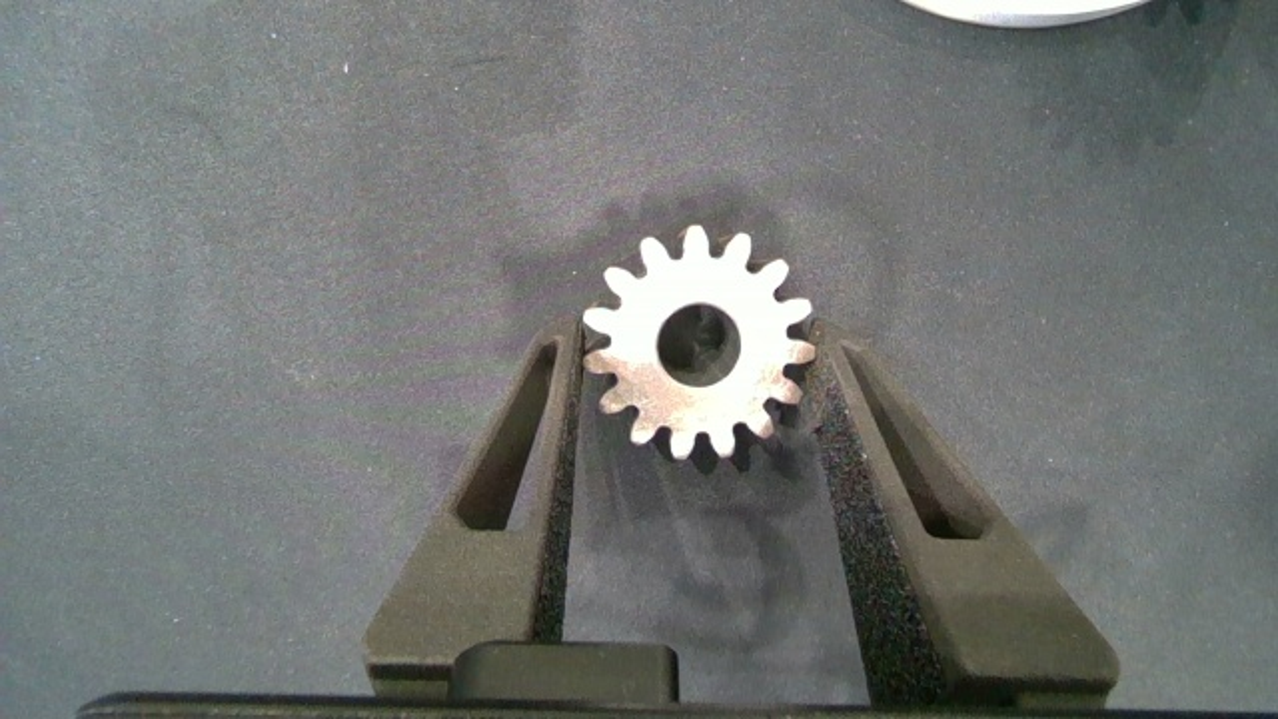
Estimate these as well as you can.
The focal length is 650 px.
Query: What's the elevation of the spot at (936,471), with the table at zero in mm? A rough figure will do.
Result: 57mm
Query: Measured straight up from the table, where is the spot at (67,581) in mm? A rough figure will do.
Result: 0mm
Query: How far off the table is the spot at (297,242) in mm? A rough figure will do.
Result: 0mm
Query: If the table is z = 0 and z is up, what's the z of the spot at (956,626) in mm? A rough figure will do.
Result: 80mm
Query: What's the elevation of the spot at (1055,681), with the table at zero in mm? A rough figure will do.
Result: 86mm
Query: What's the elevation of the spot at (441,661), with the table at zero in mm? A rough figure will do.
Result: 82mm
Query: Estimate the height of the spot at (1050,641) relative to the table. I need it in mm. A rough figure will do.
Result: 82mm
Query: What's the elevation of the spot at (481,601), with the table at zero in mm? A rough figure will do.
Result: 77mm
